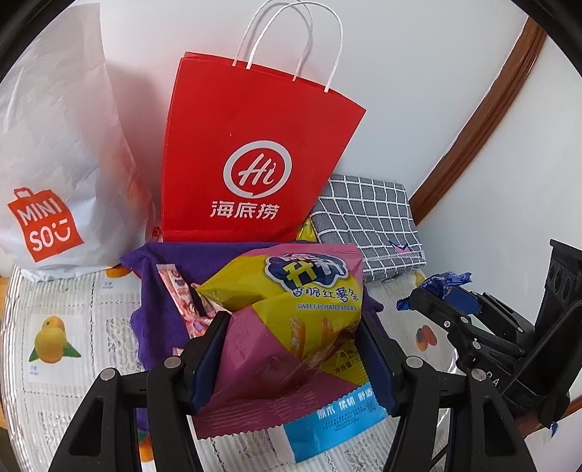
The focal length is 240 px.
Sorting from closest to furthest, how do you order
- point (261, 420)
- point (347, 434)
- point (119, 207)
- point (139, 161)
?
point (261, 420), point (347, 434), point (119, 207), point (139, 161)

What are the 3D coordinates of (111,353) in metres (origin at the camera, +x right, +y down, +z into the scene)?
(-0.211, 0.130, 0.189)

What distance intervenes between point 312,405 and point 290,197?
0.271 m

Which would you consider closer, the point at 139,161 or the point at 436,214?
the point at 139,161

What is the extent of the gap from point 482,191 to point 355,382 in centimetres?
67.9

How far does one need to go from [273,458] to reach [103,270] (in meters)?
0.328

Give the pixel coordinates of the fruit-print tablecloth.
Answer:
[55, 376]

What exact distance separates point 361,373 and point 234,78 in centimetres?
25.3

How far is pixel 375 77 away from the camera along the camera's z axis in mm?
329

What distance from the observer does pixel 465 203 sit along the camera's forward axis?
55.2 centimetres

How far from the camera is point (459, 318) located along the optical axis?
0.127m

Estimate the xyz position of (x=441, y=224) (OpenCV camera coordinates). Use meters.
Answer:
(0.470, -0.045, 0.629)

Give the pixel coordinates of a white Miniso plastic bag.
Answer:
[48,173]

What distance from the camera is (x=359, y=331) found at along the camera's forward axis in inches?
4.01

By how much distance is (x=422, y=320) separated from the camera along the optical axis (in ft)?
1.405

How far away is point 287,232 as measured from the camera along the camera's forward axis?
388 millimetres

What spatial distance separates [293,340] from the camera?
88mm

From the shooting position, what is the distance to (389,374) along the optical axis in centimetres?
6.6

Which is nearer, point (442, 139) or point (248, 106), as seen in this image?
point (248, 106)

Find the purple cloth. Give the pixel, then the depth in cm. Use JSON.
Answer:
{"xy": [155, 296], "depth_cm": 24.6}
